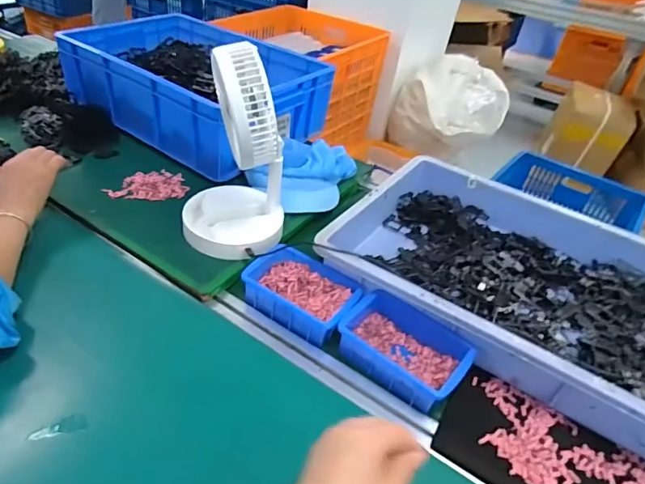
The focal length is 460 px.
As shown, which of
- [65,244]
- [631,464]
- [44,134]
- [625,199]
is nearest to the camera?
[631,464]

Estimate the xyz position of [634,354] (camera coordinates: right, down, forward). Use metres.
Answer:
(0.405, 0.148, 0.651)

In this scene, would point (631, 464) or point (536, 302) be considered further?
point (536, 302)

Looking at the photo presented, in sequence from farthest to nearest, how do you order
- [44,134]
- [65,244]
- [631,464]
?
[44,134] > [65,244] > [631,464]

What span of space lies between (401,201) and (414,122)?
0.917m

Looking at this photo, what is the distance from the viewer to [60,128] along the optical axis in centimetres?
86.0

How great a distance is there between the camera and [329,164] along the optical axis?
814 mm

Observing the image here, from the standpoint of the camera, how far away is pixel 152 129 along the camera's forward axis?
0.850 meters

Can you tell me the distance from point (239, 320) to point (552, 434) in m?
0.395

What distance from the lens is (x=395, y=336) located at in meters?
0.629

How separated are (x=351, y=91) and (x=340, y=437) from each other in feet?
4.232

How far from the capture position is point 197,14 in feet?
5.732

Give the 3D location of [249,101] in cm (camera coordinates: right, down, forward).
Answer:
(-8.7, -16.7, 54.6)

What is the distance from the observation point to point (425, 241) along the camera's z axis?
797 millimetres

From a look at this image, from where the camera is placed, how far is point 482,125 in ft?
5.136

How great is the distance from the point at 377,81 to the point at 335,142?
9.79 inches

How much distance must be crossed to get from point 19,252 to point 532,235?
801mm

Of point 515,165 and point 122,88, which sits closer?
point 122,88

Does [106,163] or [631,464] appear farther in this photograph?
[106,163]

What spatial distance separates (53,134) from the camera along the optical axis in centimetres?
84.7

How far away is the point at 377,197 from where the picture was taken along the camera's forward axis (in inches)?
29.88

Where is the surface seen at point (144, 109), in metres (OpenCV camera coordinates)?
(-0.327, -0.243, 0.825)

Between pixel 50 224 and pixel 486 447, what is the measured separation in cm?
65.9
